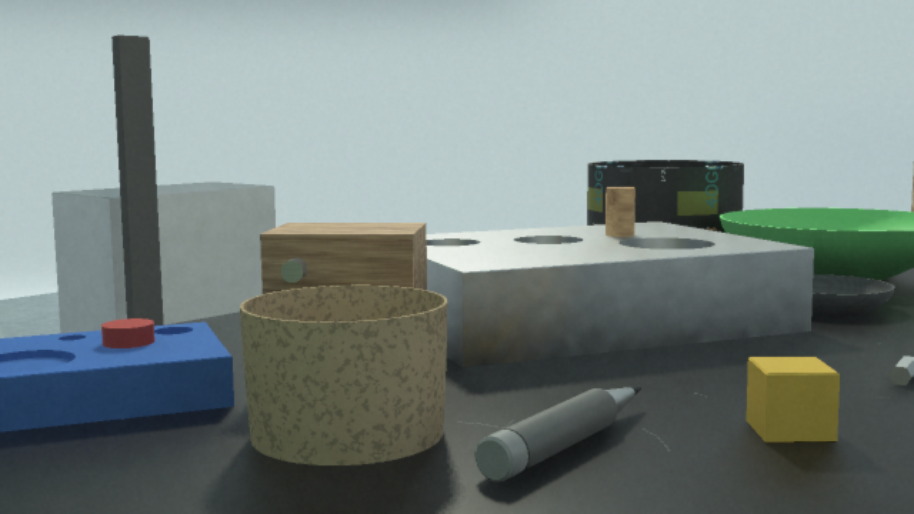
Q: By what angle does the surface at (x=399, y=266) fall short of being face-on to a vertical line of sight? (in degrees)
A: 90
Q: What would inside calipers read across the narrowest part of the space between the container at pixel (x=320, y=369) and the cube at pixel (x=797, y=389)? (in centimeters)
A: 11.3
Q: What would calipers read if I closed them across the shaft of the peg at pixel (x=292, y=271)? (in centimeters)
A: 1.0
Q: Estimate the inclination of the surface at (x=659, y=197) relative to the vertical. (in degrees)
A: 0
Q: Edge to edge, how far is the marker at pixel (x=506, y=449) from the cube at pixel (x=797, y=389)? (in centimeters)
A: 4.2
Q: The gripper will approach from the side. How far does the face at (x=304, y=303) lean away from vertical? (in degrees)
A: 1
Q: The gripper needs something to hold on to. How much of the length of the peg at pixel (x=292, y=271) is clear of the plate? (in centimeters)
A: 0.9
